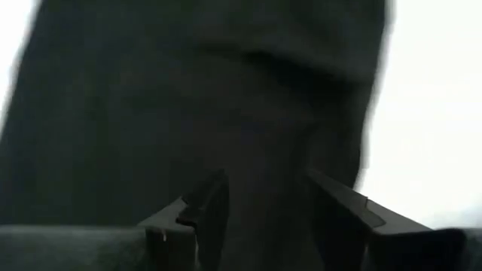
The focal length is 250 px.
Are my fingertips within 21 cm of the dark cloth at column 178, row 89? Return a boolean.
True
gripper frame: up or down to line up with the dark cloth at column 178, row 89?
Up
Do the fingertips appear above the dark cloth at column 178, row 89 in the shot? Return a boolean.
False
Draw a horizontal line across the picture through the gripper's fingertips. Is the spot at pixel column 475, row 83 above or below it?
Above
